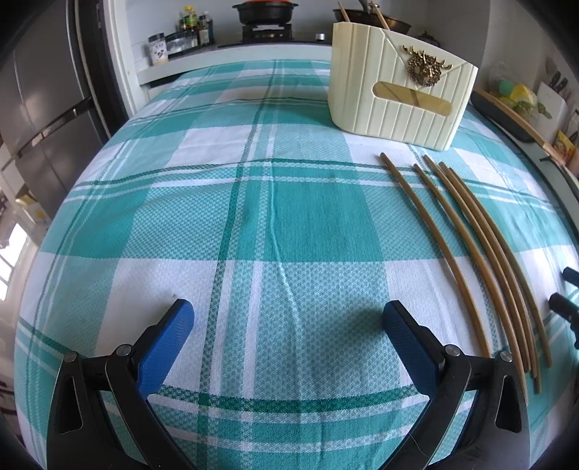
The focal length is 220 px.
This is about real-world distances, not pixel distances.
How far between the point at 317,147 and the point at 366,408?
206mm

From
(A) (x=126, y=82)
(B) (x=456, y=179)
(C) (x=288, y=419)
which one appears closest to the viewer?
(C) (x=288, y=419)

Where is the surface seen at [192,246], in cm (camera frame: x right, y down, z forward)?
(-6.0, 0.4, 13.2)

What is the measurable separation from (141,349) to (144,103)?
75.9cm

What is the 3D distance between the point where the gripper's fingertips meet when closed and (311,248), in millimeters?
33

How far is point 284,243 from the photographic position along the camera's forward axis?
13.4cm

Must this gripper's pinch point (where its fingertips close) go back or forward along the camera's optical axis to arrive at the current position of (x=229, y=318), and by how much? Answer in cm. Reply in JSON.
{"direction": "back", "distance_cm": 2.4}

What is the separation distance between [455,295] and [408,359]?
0.069m

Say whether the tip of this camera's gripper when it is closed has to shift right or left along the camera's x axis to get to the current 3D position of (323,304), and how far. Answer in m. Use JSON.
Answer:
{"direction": "right", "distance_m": 0.019}

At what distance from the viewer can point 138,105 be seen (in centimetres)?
48.3

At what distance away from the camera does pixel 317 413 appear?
0.079 metres

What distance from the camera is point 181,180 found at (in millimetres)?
170

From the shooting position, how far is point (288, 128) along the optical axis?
0.721ft

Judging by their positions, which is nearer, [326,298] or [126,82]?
[326,298]

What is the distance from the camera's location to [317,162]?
7.11 inches

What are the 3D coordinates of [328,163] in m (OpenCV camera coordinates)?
(0.035, -0.065, 0.180)

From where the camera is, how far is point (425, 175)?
17.2 centimetres

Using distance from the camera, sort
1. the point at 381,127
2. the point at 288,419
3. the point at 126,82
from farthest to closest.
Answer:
the point at 126,82 > the point at 381,127 > the point at 288,419

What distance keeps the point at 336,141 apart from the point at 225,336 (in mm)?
198

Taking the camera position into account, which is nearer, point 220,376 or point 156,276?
point 220,376

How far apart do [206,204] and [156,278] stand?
0.064 metres

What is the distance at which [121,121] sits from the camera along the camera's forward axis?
1.600 feet

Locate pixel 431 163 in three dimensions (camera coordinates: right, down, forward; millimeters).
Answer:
(150, -79, 189)

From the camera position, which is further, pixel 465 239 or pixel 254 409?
pixel 465 239

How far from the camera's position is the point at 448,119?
17.5 centimetres

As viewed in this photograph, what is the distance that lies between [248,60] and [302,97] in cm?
36.7

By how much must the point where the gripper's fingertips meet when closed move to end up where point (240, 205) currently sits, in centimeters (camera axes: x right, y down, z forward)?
(-3.2, -5.8, 2.2)
